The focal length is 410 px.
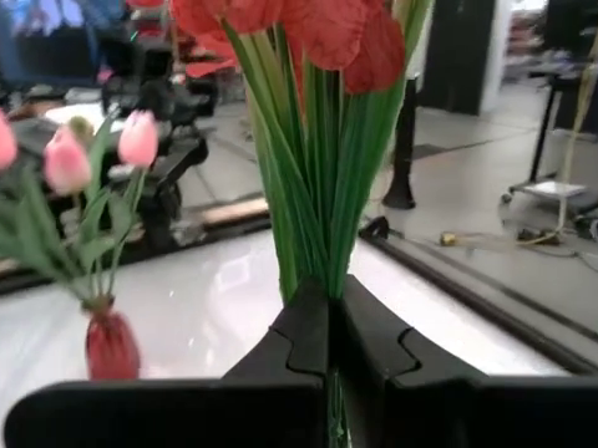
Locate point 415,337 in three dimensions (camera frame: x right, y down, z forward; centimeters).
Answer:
(2.0, 2.0, 7.0)

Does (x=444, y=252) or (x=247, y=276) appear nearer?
(x=247, y=276)

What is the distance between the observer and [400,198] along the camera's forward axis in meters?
3.594

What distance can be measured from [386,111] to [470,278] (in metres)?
2.732

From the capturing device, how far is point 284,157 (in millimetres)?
99

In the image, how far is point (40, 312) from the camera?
63.3 centimetres

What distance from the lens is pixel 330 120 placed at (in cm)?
9.4

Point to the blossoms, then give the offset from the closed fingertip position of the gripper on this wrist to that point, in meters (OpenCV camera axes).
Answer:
[310, 25], offset (-0.006, -0.061, -0.023)

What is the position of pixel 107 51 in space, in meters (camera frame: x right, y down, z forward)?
(-0.307, -0.278, 0.641)

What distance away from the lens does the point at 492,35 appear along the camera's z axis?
5.372 metres

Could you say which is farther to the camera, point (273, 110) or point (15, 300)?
point (15, 300)

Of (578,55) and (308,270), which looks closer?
(308,270)

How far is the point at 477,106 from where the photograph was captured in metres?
5.752

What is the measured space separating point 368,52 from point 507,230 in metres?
3.381

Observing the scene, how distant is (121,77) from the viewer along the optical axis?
0.638 m

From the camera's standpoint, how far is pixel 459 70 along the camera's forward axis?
5.731 metres

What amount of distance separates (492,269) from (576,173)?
185.1 centimetres

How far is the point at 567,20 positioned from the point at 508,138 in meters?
2.229
